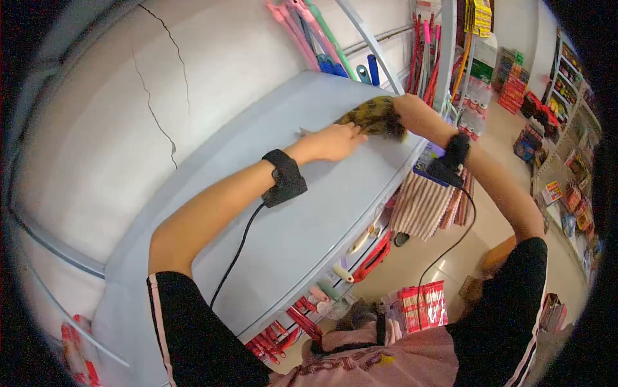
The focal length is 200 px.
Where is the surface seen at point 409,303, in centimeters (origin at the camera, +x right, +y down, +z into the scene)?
(49.8, 55.2, 74.8)

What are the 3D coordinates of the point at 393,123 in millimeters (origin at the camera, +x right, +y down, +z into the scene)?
(175, -132, 354)

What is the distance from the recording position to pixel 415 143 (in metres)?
0.349

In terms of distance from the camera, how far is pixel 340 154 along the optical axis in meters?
0.287

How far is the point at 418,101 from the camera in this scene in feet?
0.875

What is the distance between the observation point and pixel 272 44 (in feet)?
1.752

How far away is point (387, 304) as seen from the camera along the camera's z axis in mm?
859

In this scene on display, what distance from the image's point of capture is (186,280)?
0.174 metres

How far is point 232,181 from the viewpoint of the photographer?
224 millimetres

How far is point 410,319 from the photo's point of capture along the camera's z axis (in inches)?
26.98

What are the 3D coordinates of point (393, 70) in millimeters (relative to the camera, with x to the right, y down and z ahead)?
(605, -827, 1101)

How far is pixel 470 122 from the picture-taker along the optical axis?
4.518 ft
